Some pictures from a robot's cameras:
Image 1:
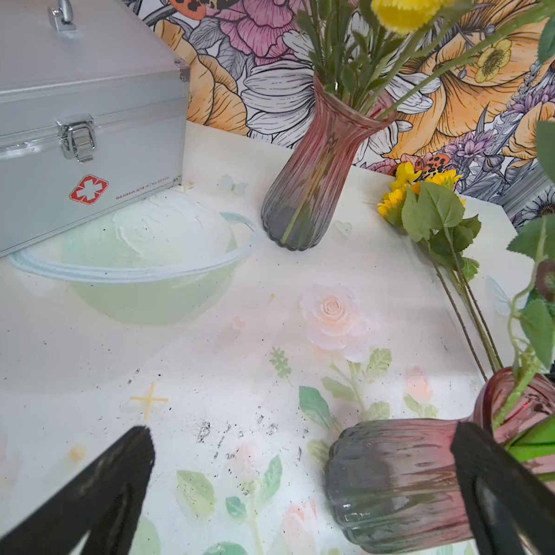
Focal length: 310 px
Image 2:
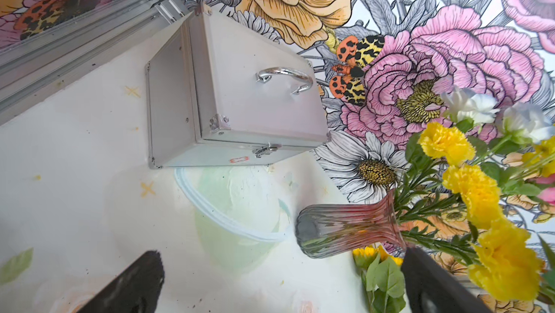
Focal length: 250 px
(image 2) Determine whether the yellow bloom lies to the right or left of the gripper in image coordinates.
Right.

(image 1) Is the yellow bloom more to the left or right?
Right.

